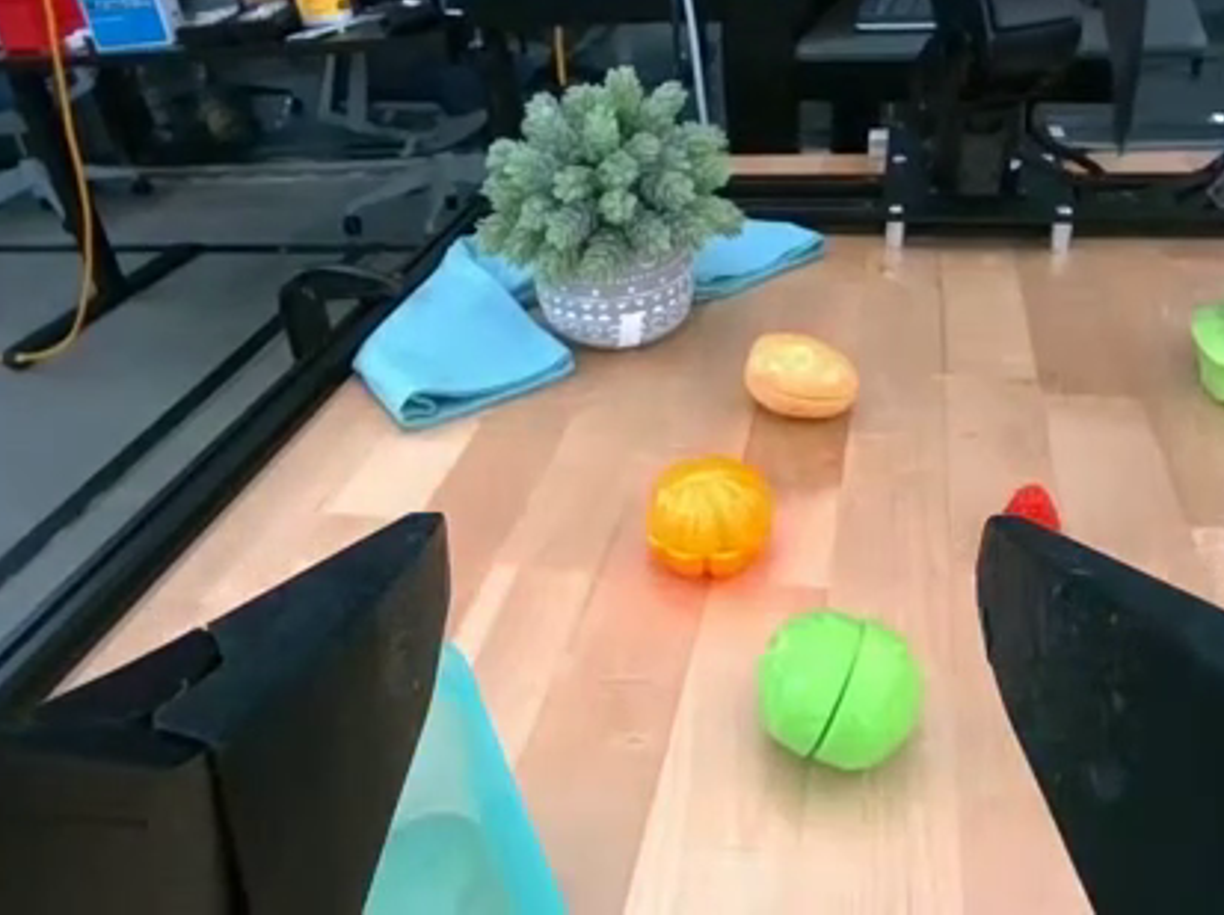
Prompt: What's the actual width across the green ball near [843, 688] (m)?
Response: about 0.049 m

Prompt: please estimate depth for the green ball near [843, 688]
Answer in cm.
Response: about 28.8 cm

